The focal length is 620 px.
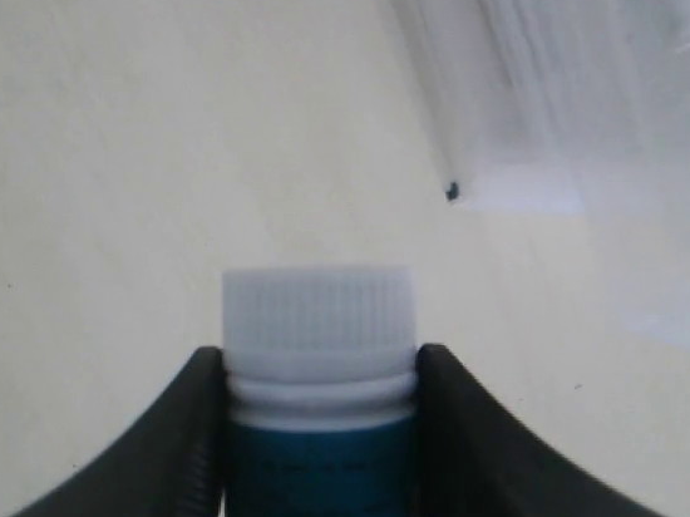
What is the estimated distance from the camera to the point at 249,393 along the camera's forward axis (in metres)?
0.102

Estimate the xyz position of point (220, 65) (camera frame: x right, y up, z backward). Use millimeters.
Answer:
(-52, 80, -253)

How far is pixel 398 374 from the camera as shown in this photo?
10.5cm

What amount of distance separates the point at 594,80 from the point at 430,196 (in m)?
0.091

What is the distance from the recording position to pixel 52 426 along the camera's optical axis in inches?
9.59

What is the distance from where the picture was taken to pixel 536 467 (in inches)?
3.11

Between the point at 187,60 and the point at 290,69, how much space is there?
4.5cm

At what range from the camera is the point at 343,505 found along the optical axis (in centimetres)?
9.8

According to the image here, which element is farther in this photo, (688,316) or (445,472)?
(688,316)

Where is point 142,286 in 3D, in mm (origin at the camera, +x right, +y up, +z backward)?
(-83, -12, -252)

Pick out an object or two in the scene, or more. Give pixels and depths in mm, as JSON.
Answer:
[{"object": "bottle", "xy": [316, 434], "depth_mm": 98}]

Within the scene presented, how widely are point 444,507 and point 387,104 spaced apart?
22.3cm

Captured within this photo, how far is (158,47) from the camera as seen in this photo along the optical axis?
24.2 centimetres

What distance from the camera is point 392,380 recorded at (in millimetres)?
103

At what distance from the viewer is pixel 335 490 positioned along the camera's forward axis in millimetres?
98

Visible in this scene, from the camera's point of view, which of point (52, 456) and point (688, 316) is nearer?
point (52, 456)

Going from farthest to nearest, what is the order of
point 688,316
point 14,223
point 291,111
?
point 688,316 > point 291,111 > point 14,223

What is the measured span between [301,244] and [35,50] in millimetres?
131
